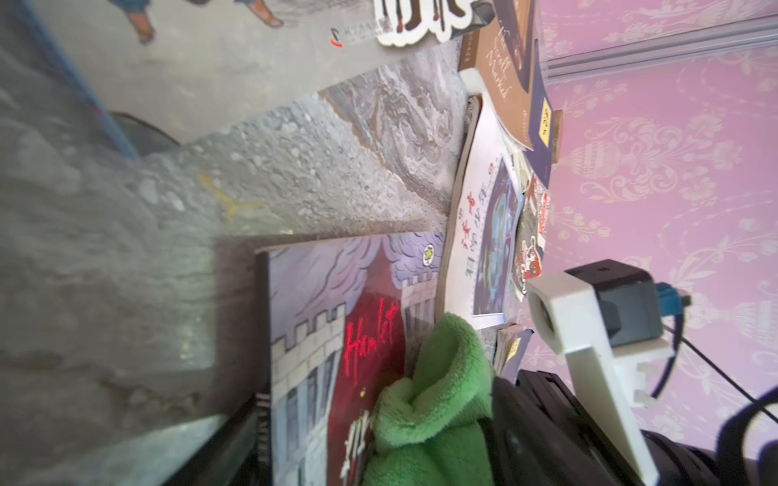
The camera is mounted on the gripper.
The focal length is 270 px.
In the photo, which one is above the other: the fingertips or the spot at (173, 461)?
The fingertips.
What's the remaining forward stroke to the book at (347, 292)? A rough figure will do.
3cm.
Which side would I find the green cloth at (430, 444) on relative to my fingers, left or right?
Right.
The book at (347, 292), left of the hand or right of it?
Left.
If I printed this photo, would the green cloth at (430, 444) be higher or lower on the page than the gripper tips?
Lower.
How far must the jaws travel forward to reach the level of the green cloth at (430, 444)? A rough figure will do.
2cm.
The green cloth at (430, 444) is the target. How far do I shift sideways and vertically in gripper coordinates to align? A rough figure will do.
Right: 2cm / down: 6cm.
